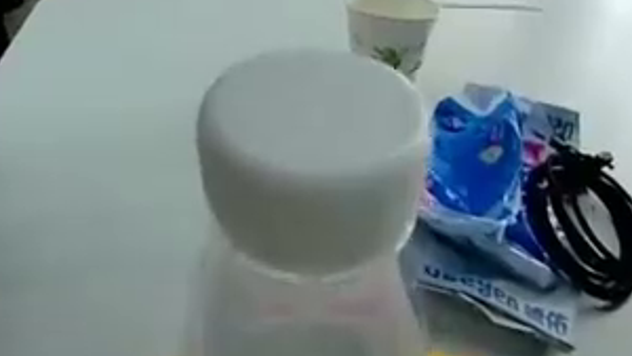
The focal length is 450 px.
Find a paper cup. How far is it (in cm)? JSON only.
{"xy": [392, 28], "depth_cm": 30.6}
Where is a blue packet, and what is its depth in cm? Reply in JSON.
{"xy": [472, 161], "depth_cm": 27.6}
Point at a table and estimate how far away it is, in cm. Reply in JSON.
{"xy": [146, 87], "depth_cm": 37.4}
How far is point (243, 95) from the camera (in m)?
0.063
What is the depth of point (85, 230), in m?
0.257
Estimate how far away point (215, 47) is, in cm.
42.6
